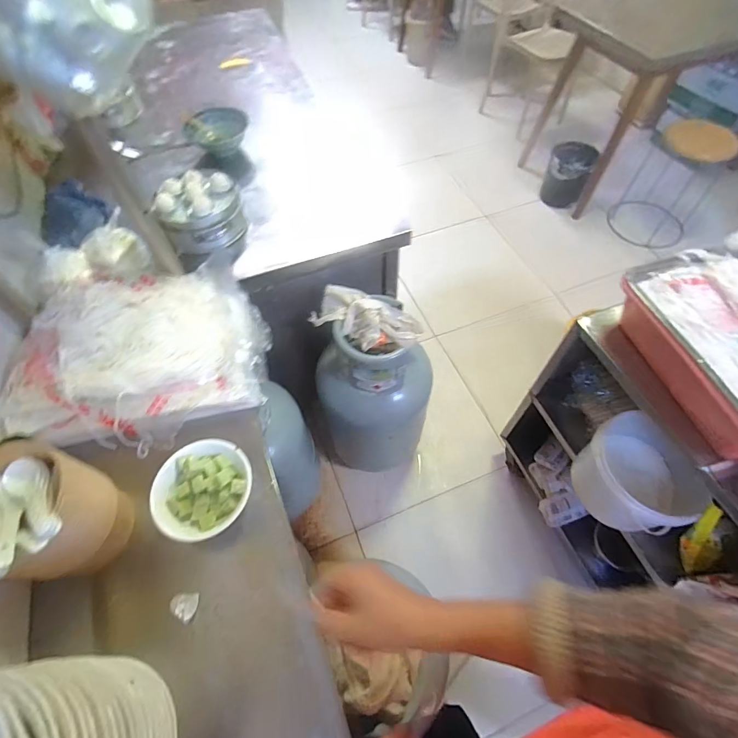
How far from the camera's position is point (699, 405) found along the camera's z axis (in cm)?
67.9

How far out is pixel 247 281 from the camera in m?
0.86

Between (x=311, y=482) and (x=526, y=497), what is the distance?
0.73m

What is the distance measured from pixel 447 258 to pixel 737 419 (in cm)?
123.3

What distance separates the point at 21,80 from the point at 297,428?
2.548 feet

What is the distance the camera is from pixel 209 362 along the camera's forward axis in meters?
0.69

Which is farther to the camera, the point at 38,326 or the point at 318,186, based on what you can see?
the point at 318,186

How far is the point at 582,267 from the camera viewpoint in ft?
6.63

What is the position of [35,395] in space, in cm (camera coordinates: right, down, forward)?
(-51.3, 4.0, 62.2)

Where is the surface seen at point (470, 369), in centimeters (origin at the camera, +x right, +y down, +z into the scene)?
(39.3, 0.1, 157.7)

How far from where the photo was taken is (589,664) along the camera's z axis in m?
0.31

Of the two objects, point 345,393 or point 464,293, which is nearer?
point 345,393

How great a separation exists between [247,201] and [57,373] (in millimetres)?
557

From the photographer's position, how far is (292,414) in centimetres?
101.9

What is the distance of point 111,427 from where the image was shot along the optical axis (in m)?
0.64

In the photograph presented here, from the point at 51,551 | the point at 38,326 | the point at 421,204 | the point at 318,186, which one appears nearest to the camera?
the point at 51,551

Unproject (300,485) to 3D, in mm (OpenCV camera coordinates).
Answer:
(-177, 301, 1049)

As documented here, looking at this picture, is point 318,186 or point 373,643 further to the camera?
point 318,186

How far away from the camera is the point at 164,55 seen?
1.42 metres

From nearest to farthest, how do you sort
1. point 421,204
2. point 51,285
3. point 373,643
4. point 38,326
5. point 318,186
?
point 373,643
point 38,326
point 51,285
point 318,186
point 421,204

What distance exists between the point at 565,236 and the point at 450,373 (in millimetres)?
1062

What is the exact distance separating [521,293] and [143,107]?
1398 millimetres

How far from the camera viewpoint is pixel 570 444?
40.96 inches
